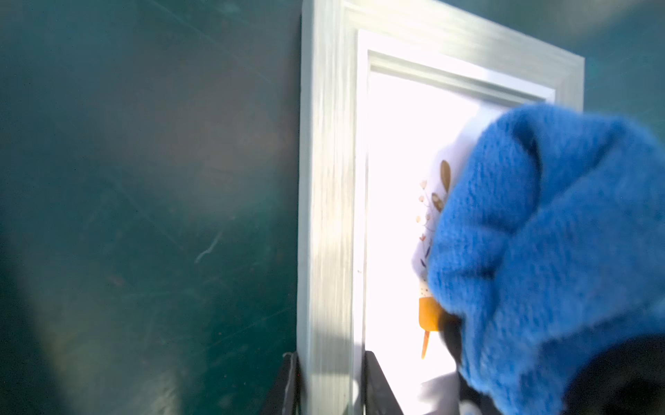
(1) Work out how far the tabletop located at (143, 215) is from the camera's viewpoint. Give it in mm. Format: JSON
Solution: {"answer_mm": 79}
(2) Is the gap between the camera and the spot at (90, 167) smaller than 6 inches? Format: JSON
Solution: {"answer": true}
